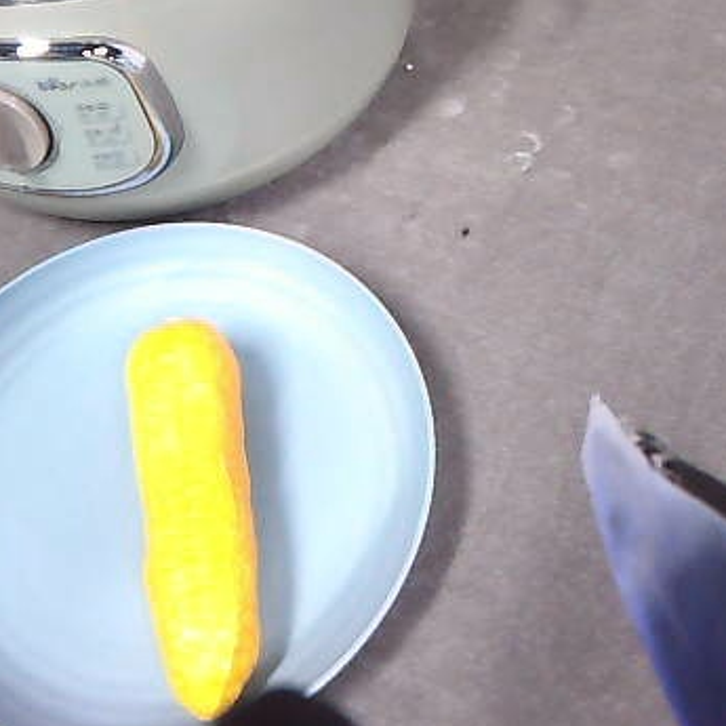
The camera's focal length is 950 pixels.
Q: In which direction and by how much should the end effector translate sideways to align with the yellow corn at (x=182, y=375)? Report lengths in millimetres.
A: 29 mm to the left
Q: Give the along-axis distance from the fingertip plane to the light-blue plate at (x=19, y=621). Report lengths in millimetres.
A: About 143 mm
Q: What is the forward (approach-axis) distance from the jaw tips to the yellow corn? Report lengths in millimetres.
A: About 176 mm
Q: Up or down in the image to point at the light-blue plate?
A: Down
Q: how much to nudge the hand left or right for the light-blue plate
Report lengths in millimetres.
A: 84 mm to the left
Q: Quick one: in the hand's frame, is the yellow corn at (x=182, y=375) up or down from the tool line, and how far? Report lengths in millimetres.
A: 83 mm down
